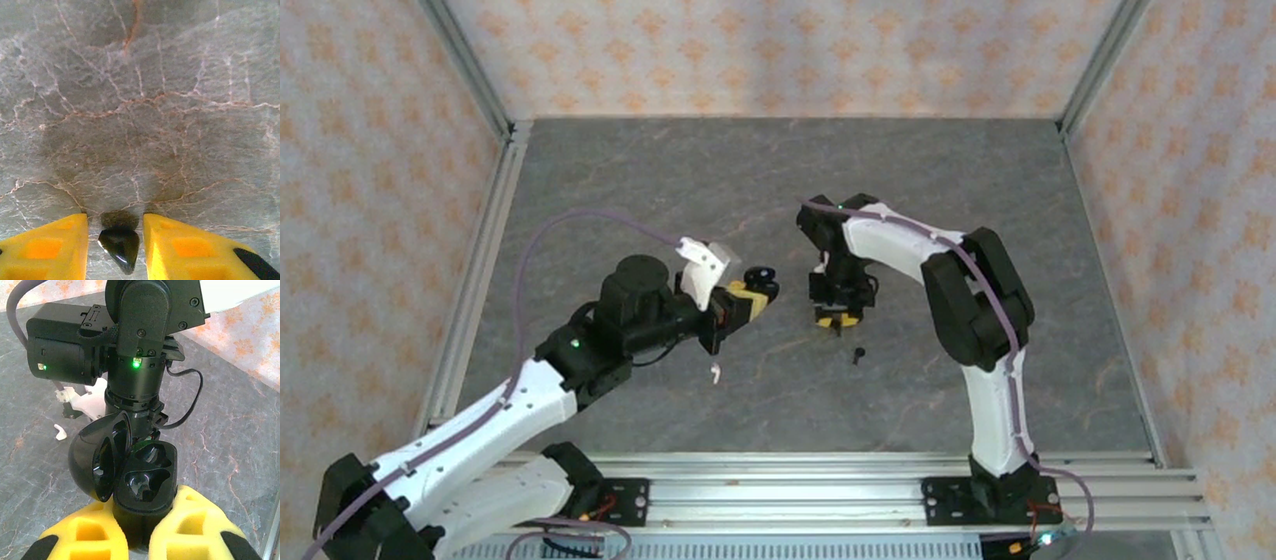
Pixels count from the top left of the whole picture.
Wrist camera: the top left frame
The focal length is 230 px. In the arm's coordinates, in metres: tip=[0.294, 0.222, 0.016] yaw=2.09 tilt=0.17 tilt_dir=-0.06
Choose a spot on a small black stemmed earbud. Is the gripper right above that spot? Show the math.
Small black stemmed earbud: pixel (120, 245)
Spot straight below the gripper: (117, 224)
Offset right in the image ≈ 0.002 m
Offset up in the image ≈ -0.004 m
Image right, in the arm's axes = (cos(yaw), sin(yaw)) = (cos(2.09), sin(2.09)) = (-0.496, 0.868)
Image up, in the arm's axes = (-sin(yaw), cos(yaw)) = (-0.868, -0.496)
Move = offset right × image right + offset up × image up = 0.002 × (-0.496, 0.868) + (-0.004) × (-0.868, -0.496) = (0.002, 0.004) m
Target = tip + move = (0.294, 0.222) + (0.002, 0.004) = (0.296, 0.226) m
Distance to move = √(0.002² + 0.004²) = 0.004 m
Lined up (within 0.02 m)? 0.004 < 0.02, so yes
